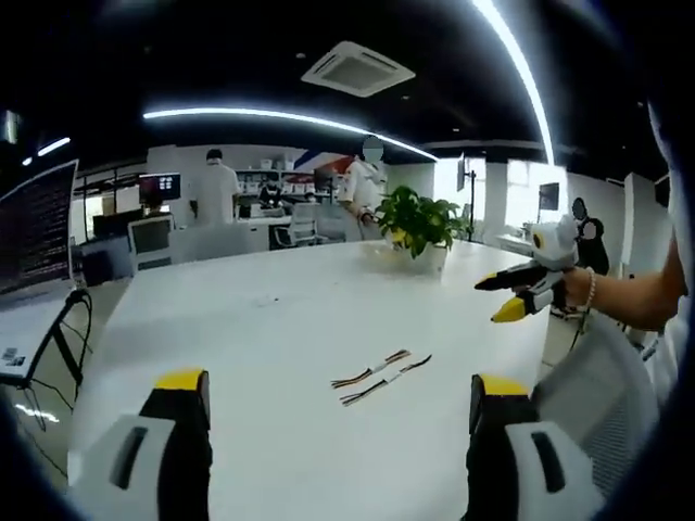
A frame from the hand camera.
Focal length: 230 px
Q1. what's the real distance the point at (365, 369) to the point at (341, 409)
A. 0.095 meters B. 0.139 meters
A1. A

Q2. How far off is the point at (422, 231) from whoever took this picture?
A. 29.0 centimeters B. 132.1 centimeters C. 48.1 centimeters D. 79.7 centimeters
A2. D

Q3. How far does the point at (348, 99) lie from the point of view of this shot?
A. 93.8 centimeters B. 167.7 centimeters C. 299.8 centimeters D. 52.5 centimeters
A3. C

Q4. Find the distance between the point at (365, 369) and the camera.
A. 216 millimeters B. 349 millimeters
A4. B

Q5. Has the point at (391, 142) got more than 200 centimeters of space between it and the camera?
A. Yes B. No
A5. A

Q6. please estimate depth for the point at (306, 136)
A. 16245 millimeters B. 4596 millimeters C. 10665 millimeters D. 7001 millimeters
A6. B

